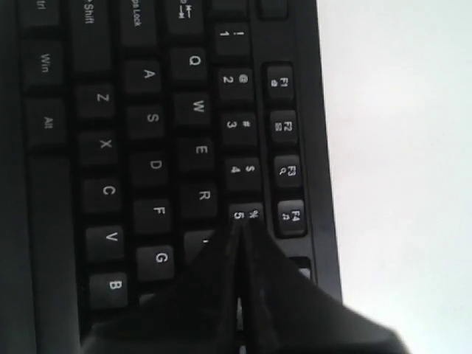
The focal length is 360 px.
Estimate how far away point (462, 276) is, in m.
0.180
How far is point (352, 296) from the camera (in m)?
0.172
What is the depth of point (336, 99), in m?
0.173
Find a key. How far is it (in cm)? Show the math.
Pixel: (107, 287)
Endpoints: (89, 292), (127, 290)
Size in the image = √((127 - 89)² + (292 - 290)²) = 38 px
Real size ≈ 1.4 cm
Distance = focal length × real size / size in the image = 360 × 1.4 / 38 = 13.3 cm
